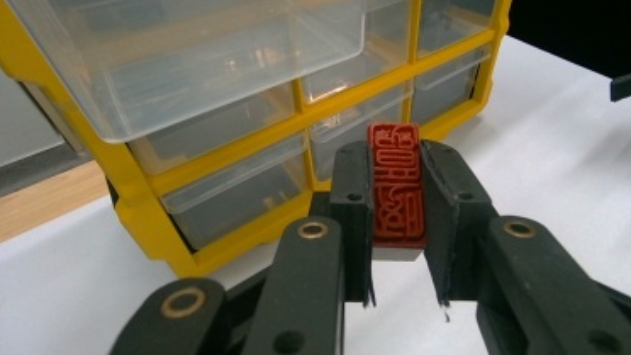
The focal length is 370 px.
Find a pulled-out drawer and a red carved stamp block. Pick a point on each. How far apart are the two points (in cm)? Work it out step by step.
Pulled-out drawer: at (199, 22), depth: about 12.6 cm
Red carved stamp block: at (396, 184), depth: about 9.8 cm
Offset across the image: about 8.3 cm
Depth offset = 12.6 - 9.8 = 2.8 cm
Distance = sqrt(offset across the image^2 + depth offset^2) = sqrt(8.3^2 + 2.8^2) = 8.8 cm
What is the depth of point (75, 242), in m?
0.349
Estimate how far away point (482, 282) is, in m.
0.074
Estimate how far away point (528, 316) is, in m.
0.055
